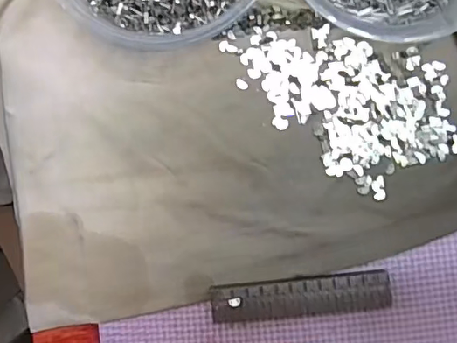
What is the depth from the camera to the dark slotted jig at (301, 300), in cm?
27.3
